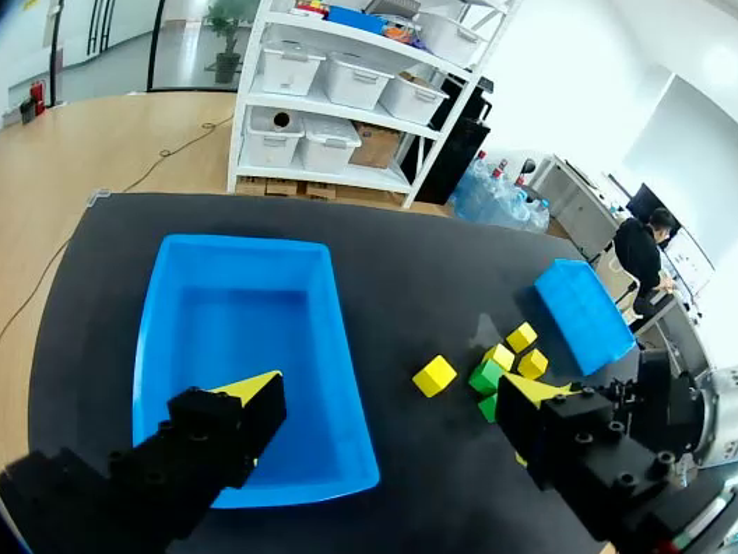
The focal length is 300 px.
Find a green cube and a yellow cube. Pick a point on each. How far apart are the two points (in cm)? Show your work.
Green cube: at (485, 375), depth ≈ 31.6 cm
Yellow cube: at (436, 375), depth ≈ 29.2 cm
Difference across the image ≈ 6.4 cm
Depth difference = 31.6 - 29.2 = 2.4 cm
Distance = √(difference across the image² + depth difference²) = √(6.4² + 2.4²) = 6.8 cm
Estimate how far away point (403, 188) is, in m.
1.78
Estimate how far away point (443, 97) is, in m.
1.37
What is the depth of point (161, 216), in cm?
29.9
